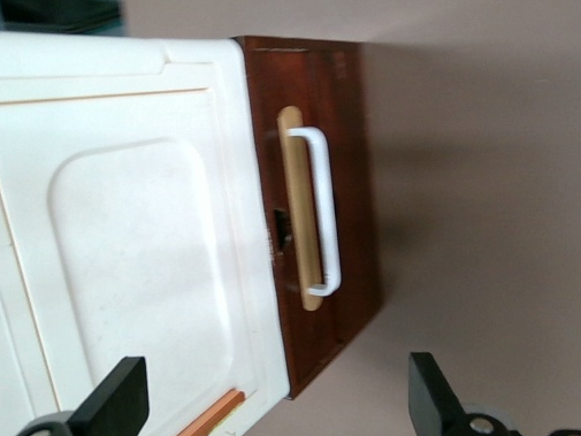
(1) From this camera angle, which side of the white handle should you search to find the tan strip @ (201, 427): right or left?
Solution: left
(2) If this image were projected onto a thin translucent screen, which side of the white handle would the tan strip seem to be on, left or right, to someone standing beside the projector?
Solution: left
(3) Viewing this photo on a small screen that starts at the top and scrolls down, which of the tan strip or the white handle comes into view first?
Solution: the white handle
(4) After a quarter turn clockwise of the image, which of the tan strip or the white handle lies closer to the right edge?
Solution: the white handle
